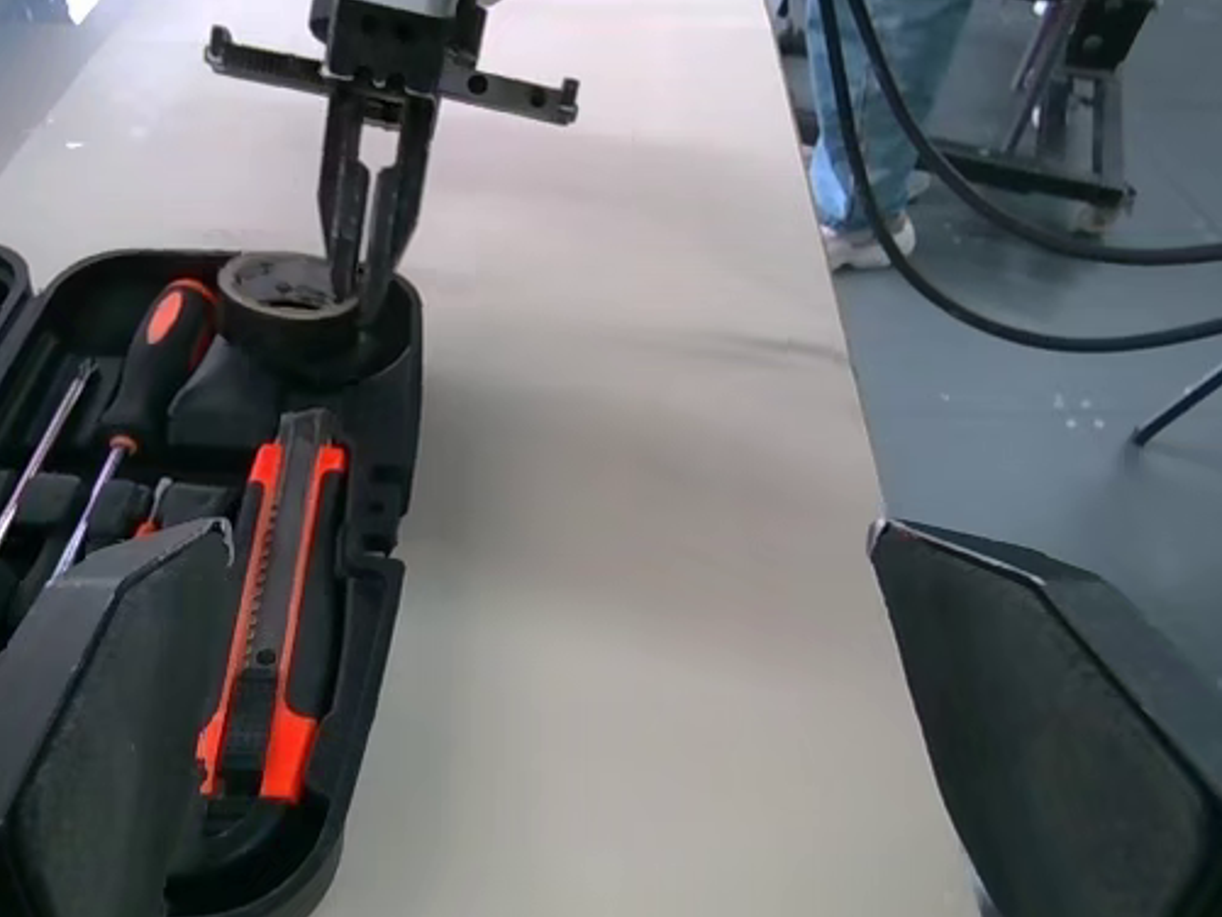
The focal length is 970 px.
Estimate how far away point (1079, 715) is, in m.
0.069
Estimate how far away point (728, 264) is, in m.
0.412
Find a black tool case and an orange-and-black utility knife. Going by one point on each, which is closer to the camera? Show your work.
Black tool case: pixel (23, 820), depth ≈ 6.0 cm
Orange-and-black utility knife: pixel (257, 745), depth ≈ 23.9 cm
Compare the depths: 6.0 < 23.9
Closer: black tool case
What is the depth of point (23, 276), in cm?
35.5
